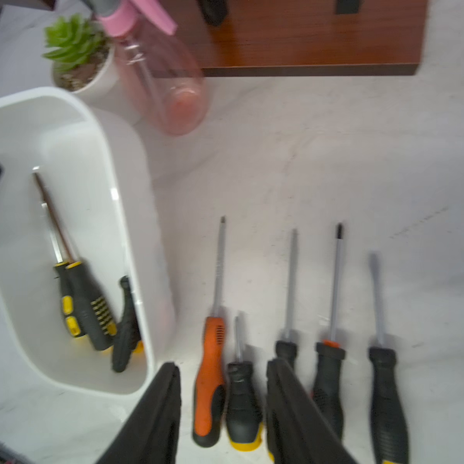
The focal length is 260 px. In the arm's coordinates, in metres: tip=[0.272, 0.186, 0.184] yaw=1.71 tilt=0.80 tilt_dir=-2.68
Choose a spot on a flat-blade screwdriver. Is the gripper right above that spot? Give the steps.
Flat-blade screwdriver: pixel (330, 352)
Going straight down, the gripper lands at: (278, 334)
Error right in the picture ≈ 0.044 m
Error up in the picture ≈ -0.010 m
Picture right, in the arm's axes = (cos(yaw), sin(yaw)) = (cos(1.71), sin(1.71)) = (-0.139, 0.990)
Picture up, in the arm's axes = (-sin(yaw), cos(yaw)) = (-0.990, -0.139)
Move = error right × picture right + error up × picture up = 0.044 × (-0.139, 0.990) + (-0.010) × (-0.990, -0.139) = (0.004, 0.045) m
Target = tip + move = (0.272, 0.186) + (0.004, 0.045) = (0.276, 0.231) m
Length of the move = √(0.004² + 0.045²) = 0.045 m
Lined up (within 0.02 m)? 0.045 ≥ 0.02, so no
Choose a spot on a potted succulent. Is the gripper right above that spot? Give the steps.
Potted succulent: pixel (85, 74)
Going straight down, the gripper lands at: (278, 334)
Error right in the picture ≈ -0.194 m
Error up in the picture ≈ 0.263 m
Picture right, in the arm's axes = (cos(yaw), sin(yaw)) = (cos(1.71), sin(1.71)) = (-0.139, 0.990)
Picture up, in the arm's axes = (-sin(yaw), cos(yaw)) = (-0.990, -0.139)
Move = error right × picture right + error up × picture up = -0.194 × (-0.139, 0.990) + 0.263 × (-0.990, -0.139) = (-0.233, -0.229) m
Target = tip + move = (0.272, 0.186) + (-0.233, -0.229) = (0.039, -0.043) m
Length of the move = √((-0.233)² + (-0.229)²) = 0.327 m
Lined up (within 0.02 m)? 0.327 ≥ 0.02, so no
